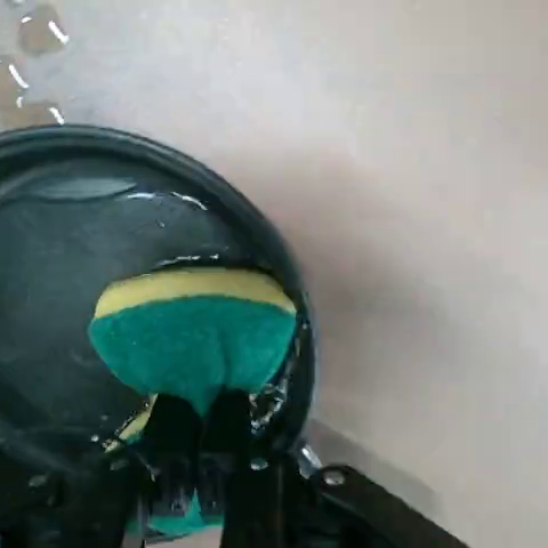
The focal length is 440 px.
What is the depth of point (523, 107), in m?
0.150
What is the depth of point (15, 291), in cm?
18.0
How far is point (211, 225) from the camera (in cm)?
16.7
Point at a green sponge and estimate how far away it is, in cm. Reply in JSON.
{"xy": [188, 333], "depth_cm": 13.9}
